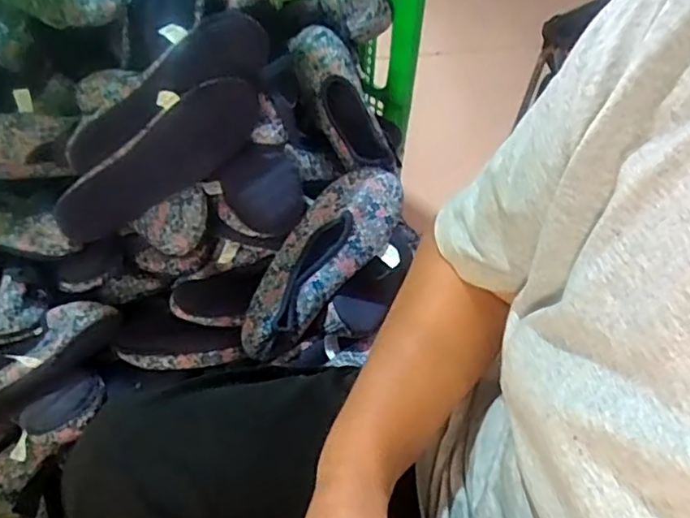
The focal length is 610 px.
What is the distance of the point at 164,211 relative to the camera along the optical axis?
736mm

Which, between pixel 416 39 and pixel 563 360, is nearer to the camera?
pixel 563 360

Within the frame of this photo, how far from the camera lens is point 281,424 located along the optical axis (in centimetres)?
44.4

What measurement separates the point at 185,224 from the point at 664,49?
56.3 centimetres

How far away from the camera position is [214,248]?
78.9cm

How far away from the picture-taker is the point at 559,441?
31.2cm

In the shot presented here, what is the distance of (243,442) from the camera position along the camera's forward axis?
17.05 inches

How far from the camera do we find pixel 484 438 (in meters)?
0.420

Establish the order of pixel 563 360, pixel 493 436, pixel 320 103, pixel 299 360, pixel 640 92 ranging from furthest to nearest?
1. pixel 320 103
2. pixel 299 360
3. pixel 493 436
4. pixel 563 360
5. pixel 640 92

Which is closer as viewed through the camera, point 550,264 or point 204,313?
point 550,264

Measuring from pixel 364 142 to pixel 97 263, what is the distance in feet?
1.267

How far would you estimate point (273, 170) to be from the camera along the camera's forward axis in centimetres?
76.3

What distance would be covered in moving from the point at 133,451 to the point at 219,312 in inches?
11.90

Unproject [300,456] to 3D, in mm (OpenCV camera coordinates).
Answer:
(-32, 145, 443)

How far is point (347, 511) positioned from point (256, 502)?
0.123 meters

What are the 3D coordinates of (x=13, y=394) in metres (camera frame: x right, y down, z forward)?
(-0.390, 0.160, 0.719)

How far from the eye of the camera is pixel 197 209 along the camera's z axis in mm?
716

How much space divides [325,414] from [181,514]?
119 mm

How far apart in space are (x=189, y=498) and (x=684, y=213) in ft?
1.142

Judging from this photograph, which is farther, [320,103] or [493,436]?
[320,103]

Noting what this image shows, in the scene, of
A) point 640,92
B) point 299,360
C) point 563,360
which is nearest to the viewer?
point 640,92

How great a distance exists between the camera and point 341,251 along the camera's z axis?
0.697 m

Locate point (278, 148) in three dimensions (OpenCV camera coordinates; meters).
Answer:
(-0.085, -0.141, 0.781)
